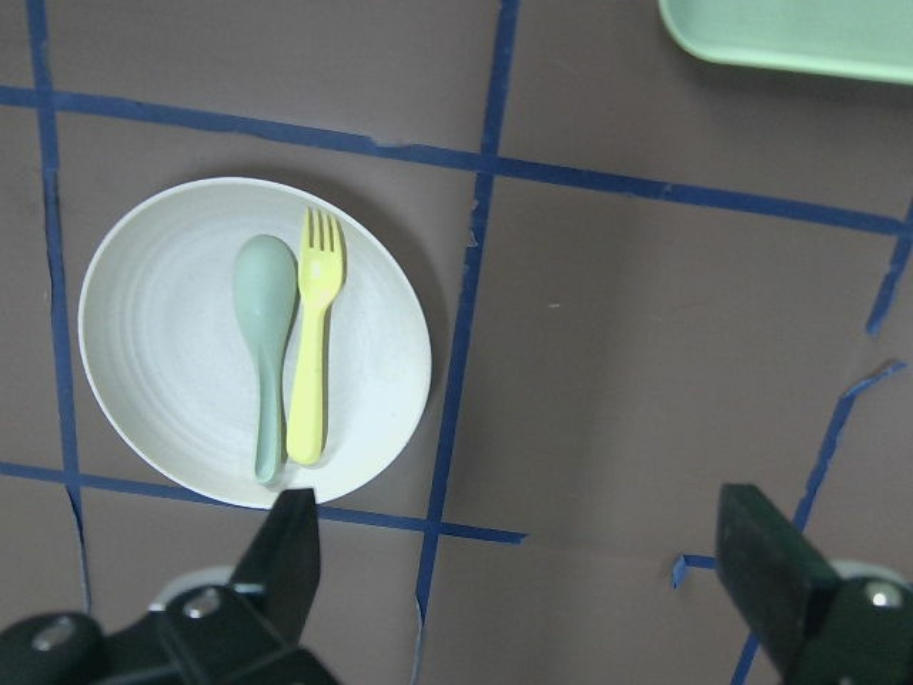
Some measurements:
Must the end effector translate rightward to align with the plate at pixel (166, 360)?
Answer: no
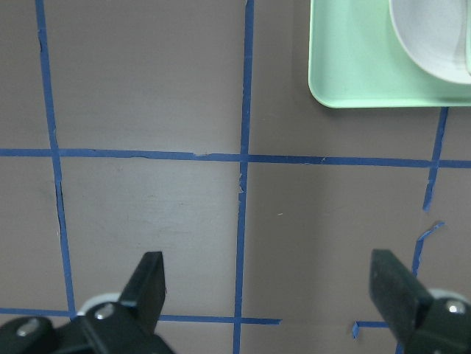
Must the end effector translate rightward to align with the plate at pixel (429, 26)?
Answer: yes
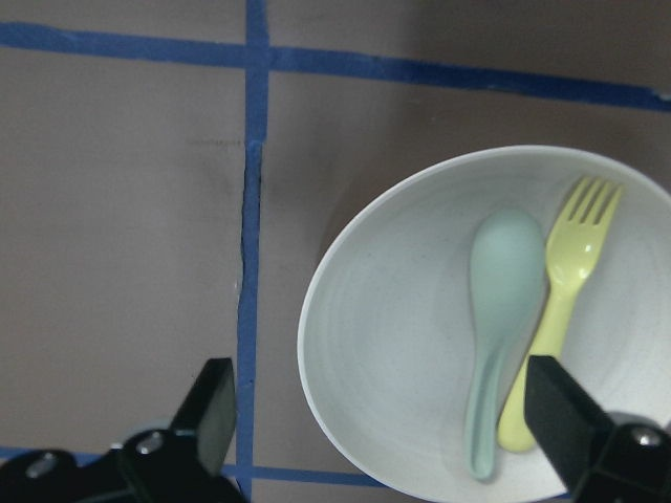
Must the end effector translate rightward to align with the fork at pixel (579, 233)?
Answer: yes
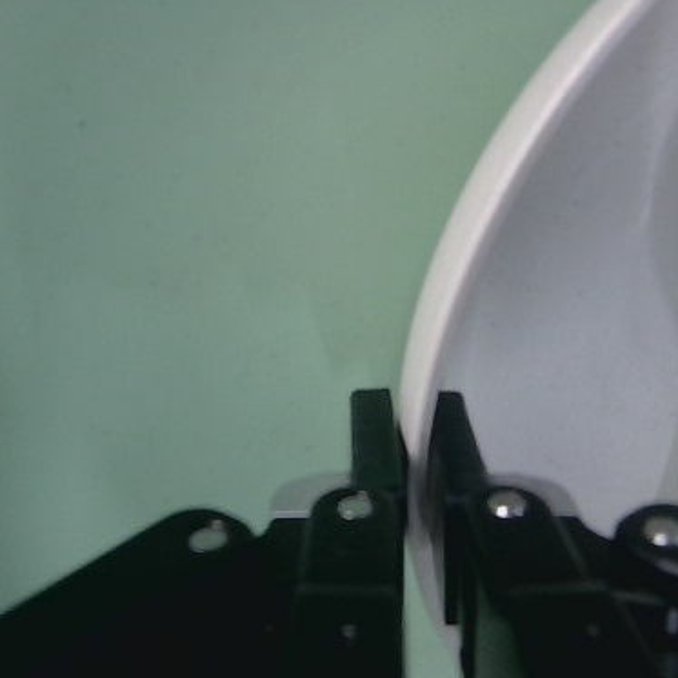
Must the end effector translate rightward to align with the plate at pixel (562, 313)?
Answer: yes
